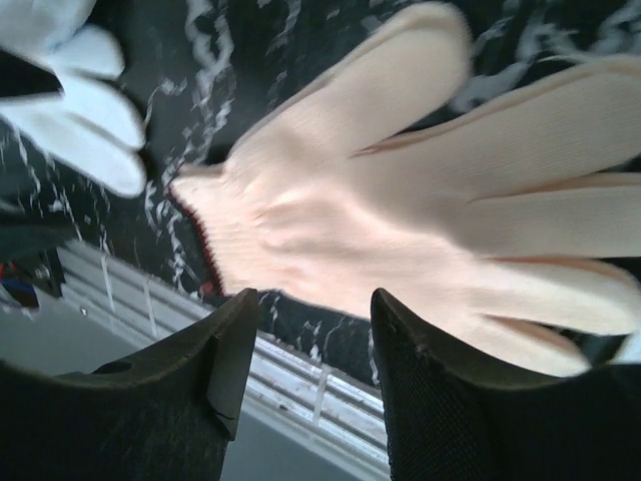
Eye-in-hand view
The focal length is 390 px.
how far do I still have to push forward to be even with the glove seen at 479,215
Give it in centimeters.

~2.6 cm.

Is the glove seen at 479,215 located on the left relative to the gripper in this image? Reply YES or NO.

NO.

